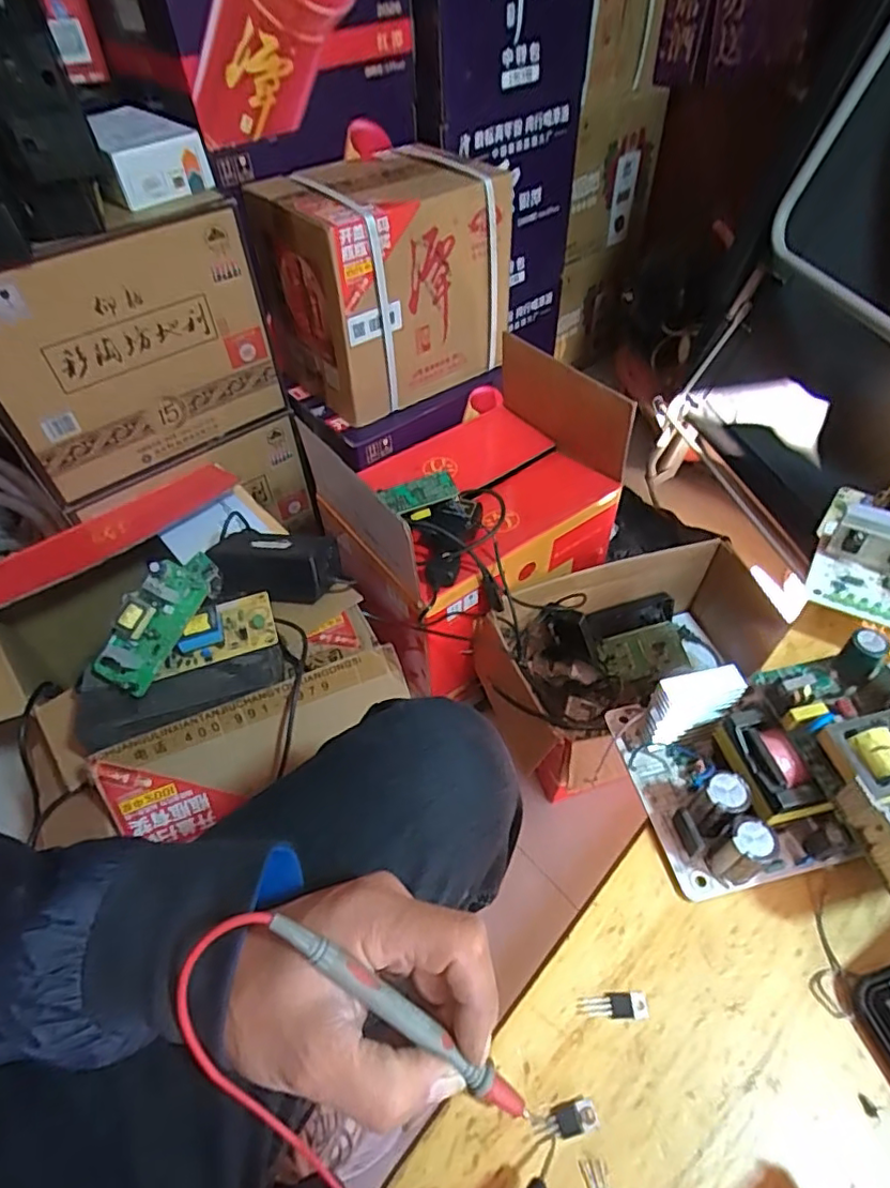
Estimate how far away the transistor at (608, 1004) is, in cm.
28.0
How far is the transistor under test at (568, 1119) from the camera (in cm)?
25.5
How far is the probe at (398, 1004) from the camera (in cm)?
24.4
